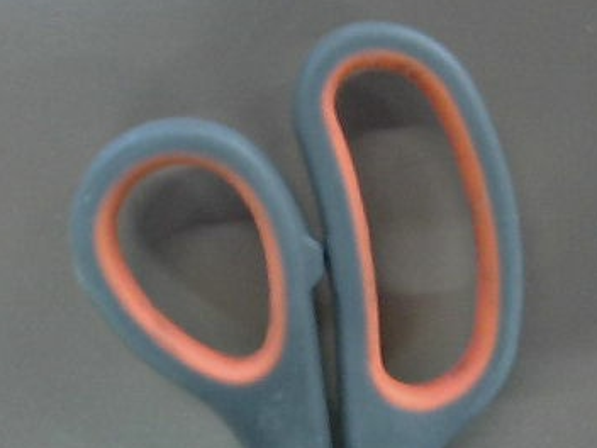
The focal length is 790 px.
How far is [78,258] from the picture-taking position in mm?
145

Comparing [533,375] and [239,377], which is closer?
[239,377]

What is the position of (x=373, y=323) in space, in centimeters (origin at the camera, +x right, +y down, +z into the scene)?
(1.4, 1.8, 14.5)

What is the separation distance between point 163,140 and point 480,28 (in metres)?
0.06

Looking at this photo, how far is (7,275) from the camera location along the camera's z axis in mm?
159

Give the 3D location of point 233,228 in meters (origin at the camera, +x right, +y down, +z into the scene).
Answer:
(-0.013, 0.001, 0.152)

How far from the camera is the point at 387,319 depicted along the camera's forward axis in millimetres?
159

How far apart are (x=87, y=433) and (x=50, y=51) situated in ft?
0.26

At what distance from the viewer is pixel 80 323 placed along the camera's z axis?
160 mm

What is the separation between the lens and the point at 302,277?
0.14 m

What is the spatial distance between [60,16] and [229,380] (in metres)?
0.08

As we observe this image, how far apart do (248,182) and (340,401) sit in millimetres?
44

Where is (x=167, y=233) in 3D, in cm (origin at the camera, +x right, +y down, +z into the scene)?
(-2.5, 0.2, 15.1)

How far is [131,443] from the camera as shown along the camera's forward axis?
0.535 feet

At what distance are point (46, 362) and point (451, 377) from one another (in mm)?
82

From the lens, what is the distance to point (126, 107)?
6.09 inches

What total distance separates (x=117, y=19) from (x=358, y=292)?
0.229ft

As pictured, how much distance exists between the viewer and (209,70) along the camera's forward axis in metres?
0.15

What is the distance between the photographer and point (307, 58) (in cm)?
14.5
